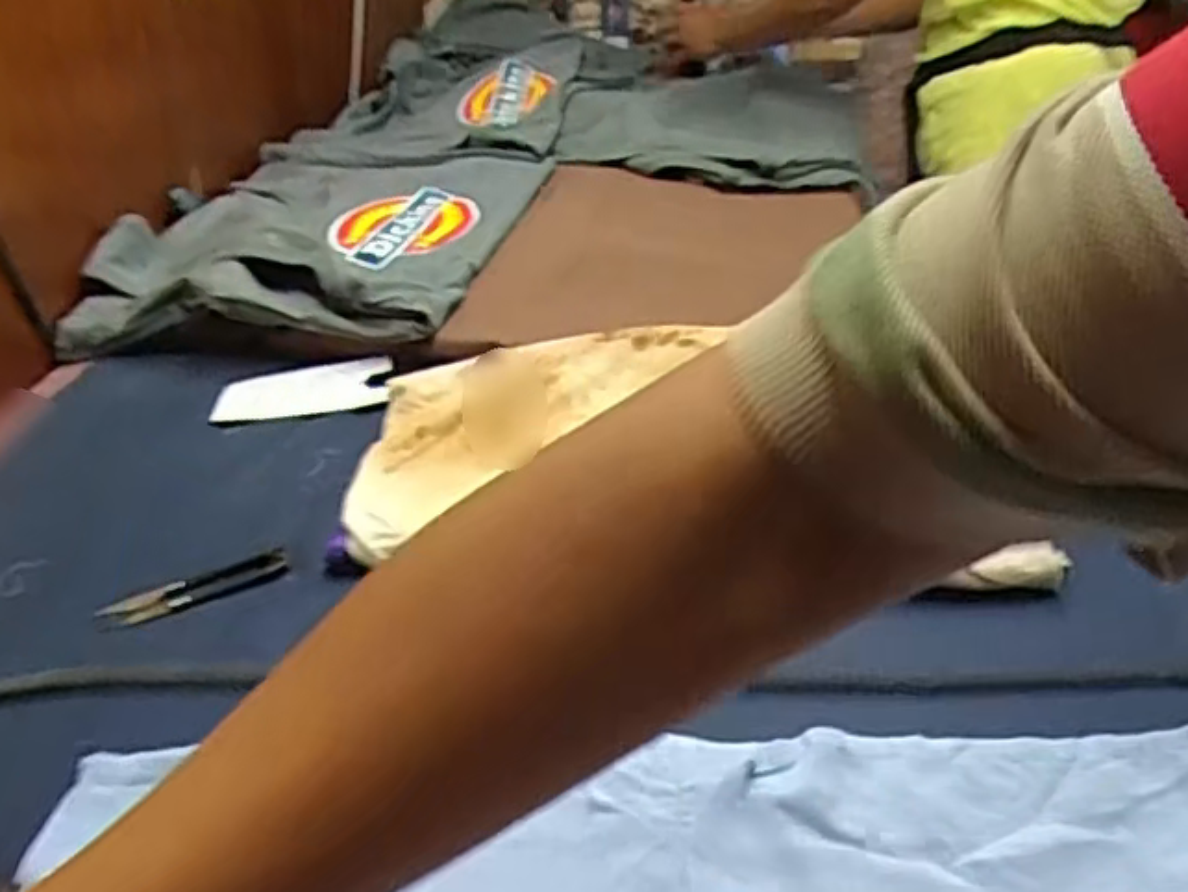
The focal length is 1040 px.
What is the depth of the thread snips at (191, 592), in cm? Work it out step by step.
Edges: (96, 619), (289, 555)
Real span ~ 11.2 cm
Span in the image = sqrt((289 - 96)**2 + (619 - 555)**2) = 203 px
Depth = focal length * real span / span in the image = 1040 * 11.2 / 203 = 57.4 cm
